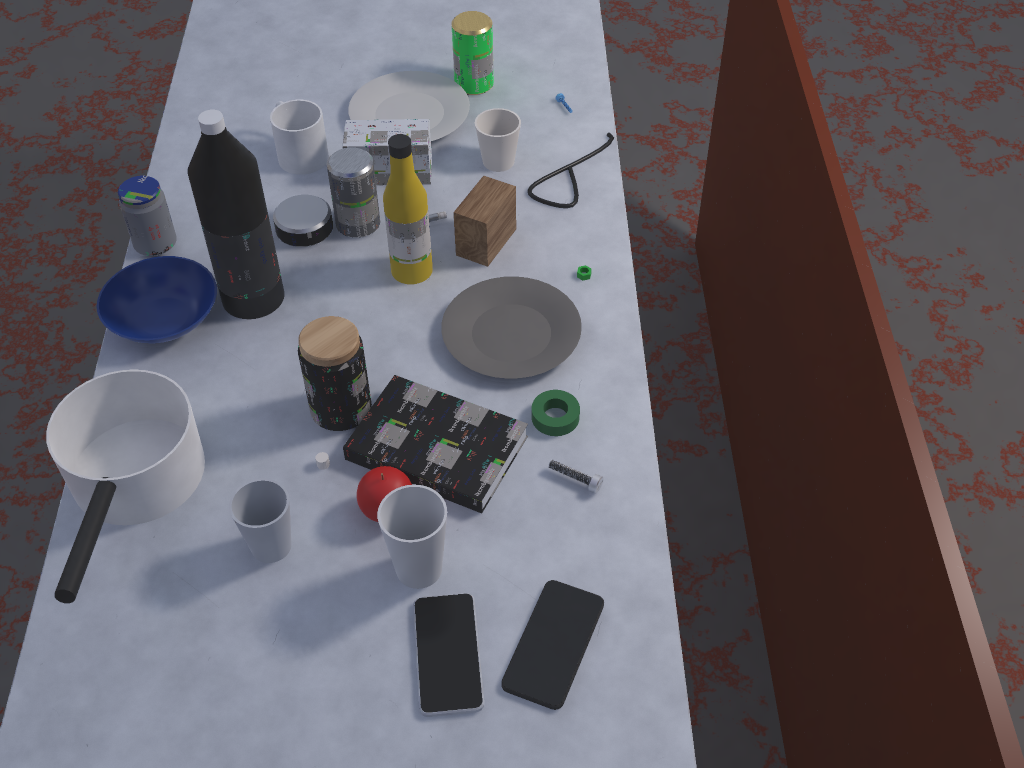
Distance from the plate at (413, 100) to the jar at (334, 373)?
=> roughly 0.71 metres
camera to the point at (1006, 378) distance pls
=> roughly 2.62 metres
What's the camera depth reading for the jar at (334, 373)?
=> roughly 1.48 metres
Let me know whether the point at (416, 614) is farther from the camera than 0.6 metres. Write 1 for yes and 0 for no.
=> 1
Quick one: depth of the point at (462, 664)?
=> roughly 1.35 metres
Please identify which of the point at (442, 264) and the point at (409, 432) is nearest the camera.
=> the point at (409, 432)
